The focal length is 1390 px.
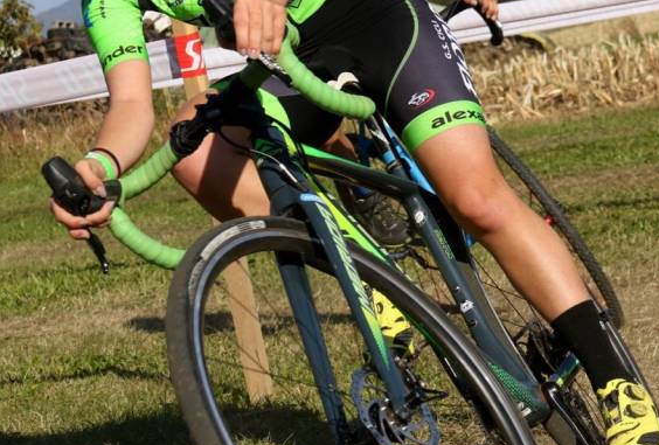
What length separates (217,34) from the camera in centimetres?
339

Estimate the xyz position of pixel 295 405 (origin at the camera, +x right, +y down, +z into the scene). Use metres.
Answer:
(-0.15, 0.79, 6.02)

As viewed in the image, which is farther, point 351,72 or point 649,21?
point 649,21

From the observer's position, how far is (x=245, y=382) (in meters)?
5.25

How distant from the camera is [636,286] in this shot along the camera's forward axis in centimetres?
804

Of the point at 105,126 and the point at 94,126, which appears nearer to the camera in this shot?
the point at 105,126

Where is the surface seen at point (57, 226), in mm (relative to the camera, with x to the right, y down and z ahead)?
(-2945, 36, 15090)

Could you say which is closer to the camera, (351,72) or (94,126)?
(351,72)

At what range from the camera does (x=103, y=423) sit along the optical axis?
251 inches

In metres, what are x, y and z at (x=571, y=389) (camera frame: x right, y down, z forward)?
(0.81, 0.56, 4.64)

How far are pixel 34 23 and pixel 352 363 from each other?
90.7 feet

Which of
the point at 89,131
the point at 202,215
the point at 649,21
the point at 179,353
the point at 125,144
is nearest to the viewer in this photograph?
the point at 179,353

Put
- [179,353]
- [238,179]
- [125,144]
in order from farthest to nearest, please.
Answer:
1. [238,179]
2. [125,144]
3. [179,353]

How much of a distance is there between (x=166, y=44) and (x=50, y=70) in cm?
75

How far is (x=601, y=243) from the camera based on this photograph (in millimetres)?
9411

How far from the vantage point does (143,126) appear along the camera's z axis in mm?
3983

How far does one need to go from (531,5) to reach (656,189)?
208 centimetres

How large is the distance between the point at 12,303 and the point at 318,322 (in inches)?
264

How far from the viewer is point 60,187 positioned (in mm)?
3382

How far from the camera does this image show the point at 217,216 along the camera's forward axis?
486 cm

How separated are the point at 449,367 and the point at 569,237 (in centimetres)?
272

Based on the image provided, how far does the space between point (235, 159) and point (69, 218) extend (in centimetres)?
133

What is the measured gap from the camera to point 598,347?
450 centimetres
